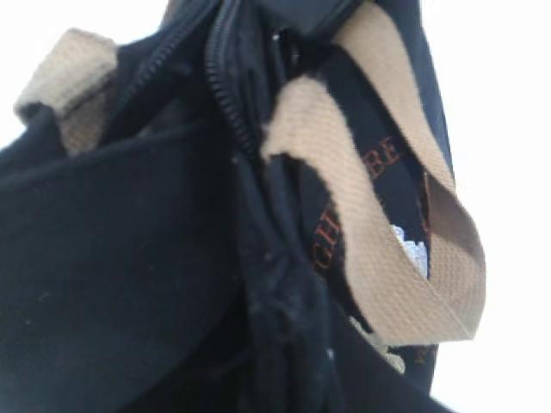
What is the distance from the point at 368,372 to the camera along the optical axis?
2.90 inches

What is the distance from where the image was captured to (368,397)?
6.6cm

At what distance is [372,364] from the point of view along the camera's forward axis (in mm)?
76

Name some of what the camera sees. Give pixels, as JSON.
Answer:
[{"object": "zipper", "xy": [226, 86]}]

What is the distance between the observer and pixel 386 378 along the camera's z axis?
0.072 m
